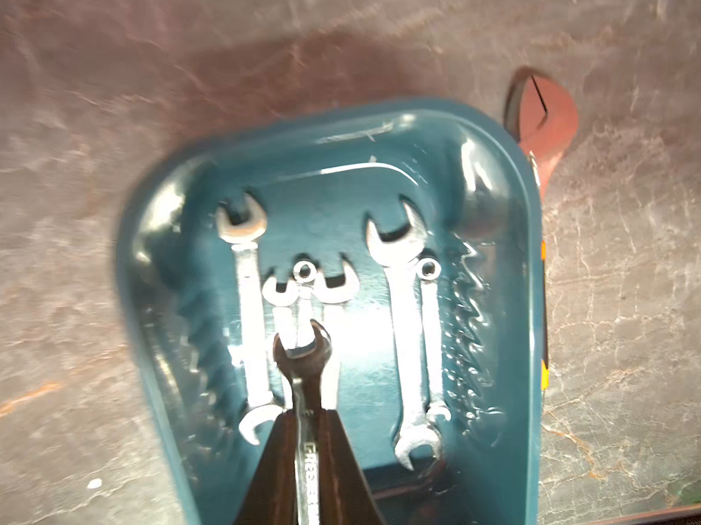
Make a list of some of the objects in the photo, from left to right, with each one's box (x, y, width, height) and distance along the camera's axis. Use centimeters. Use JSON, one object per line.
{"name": "blue plastic tray", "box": [117, 99, 427, 426], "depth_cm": 17.2}
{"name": "red pliers", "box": [508, 73, 70, 318], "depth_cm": 16.1}

